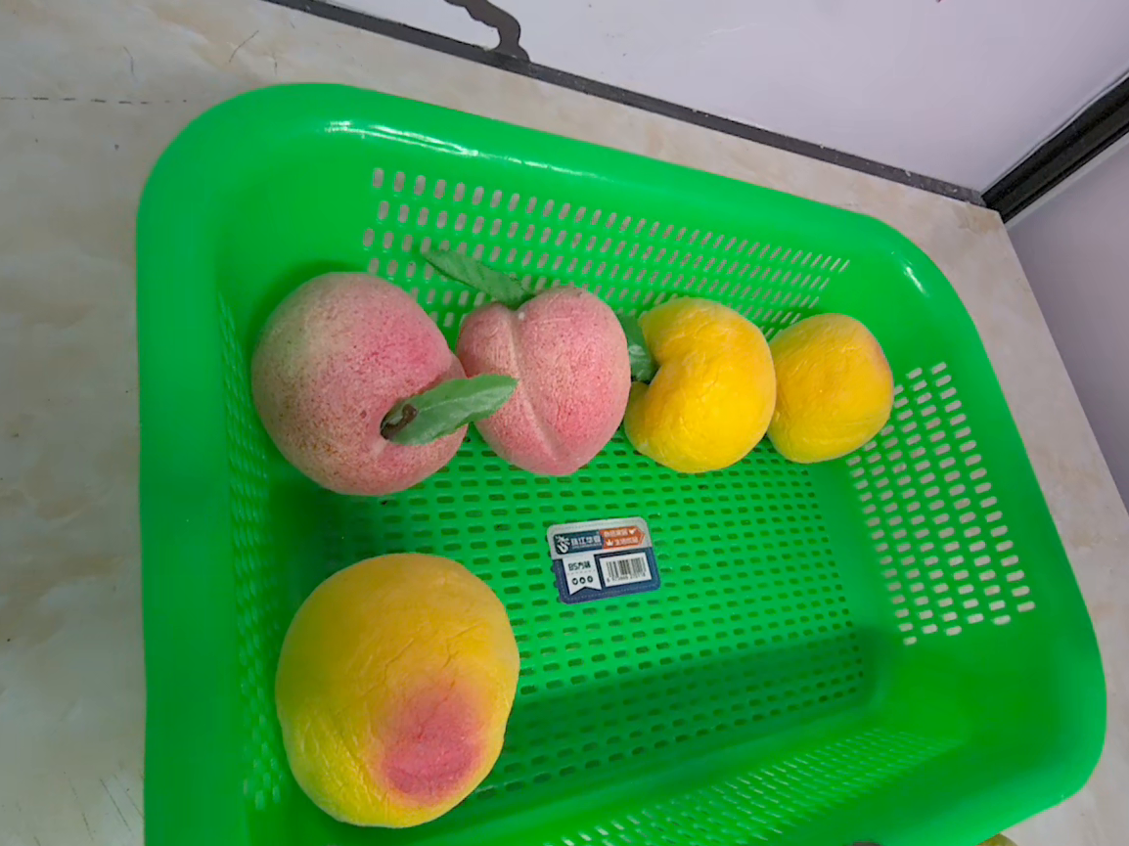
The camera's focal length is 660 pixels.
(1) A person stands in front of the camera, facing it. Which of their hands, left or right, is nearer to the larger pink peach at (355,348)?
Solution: right
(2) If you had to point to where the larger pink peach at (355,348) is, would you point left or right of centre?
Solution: left
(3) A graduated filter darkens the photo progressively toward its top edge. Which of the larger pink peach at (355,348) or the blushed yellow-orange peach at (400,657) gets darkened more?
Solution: the larger pink peach
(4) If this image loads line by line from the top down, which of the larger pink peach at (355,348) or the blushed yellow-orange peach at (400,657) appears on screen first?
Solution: the larger pink peach
